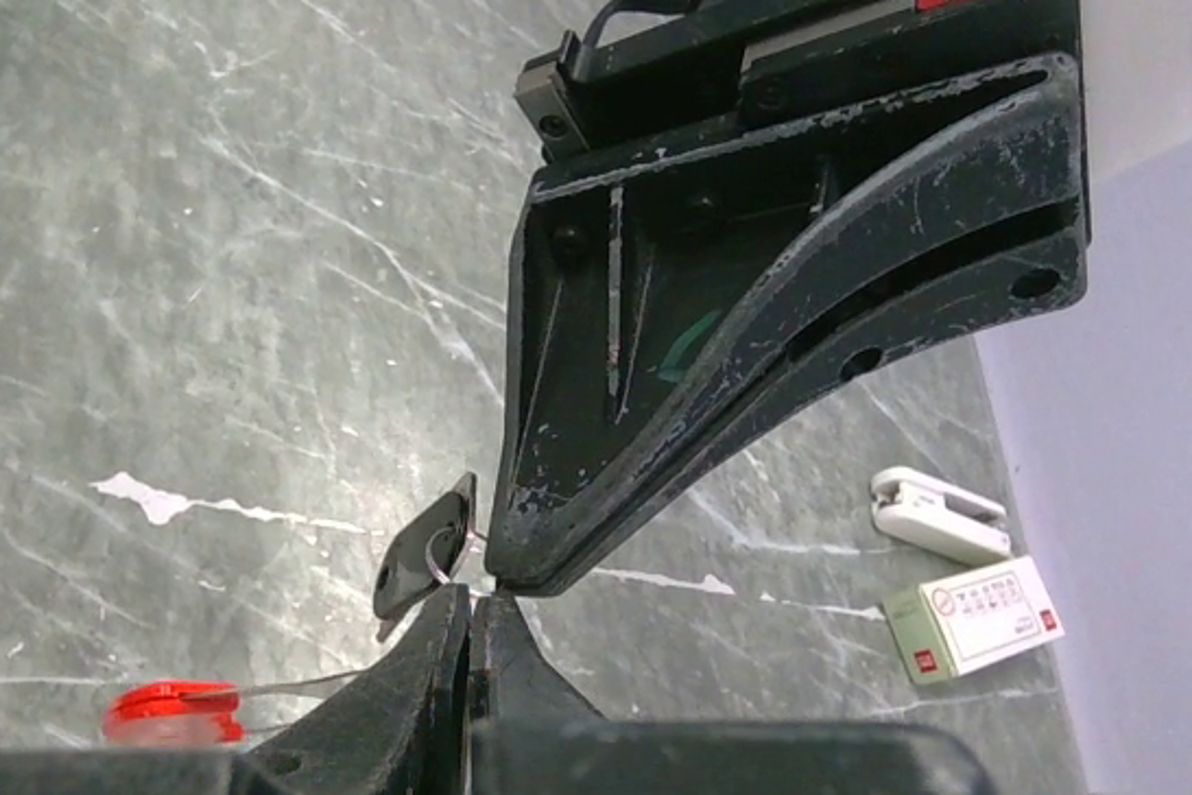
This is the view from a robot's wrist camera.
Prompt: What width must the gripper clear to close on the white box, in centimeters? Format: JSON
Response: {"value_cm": 5.4}

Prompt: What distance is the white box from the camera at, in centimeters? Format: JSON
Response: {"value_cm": 50.1}

